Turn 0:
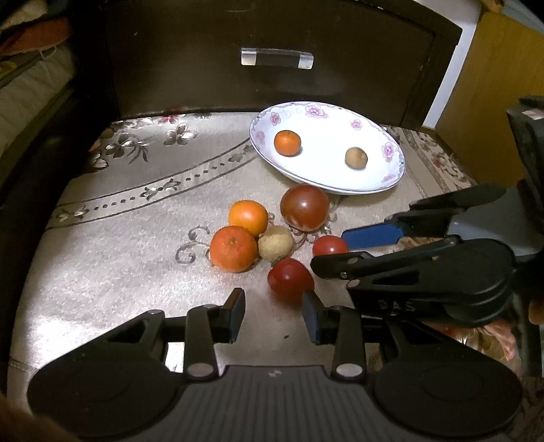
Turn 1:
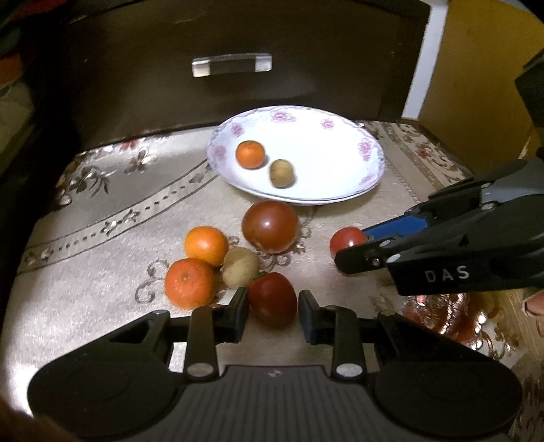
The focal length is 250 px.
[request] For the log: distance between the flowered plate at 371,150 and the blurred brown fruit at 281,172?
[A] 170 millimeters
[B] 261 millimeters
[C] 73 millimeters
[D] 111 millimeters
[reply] D
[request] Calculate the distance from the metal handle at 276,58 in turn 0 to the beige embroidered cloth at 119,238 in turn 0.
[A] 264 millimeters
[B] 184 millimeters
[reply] A
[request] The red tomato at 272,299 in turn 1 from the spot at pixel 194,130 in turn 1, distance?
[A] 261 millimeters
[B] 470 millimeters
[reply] A
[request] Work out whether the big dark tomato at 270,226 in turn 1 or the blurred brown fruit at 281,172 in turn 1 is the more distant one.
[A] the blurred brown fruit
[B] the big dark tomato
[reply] A
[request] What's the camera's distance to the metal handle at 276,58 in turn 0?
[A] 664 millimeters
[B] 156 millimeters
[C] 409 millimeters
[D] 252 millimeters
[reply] D
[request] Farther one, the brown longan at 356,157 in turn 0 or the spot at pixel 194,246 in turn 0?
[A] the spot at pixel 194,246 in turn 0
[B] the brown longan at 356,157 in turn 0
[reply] B
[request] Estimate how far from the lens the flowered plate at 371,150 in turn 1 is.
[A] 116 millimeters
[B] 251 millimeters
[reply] B
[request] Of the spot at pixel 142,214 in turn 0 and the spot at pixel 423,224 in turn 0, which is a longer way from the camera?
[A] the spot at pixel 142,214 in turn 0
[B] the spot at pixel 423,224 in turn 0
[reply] A
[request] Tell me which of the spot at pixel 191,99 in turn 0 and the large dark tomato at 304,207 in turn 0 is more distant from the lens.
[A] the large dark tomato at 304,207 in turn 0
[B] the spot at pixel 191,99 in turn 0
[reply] B
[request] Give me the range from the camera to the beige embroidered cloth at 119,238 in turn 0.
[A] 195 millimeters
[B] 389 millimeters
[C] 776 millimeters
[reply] A
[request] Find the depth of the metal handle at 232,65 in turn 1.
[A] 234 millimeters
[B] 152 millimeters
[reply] A
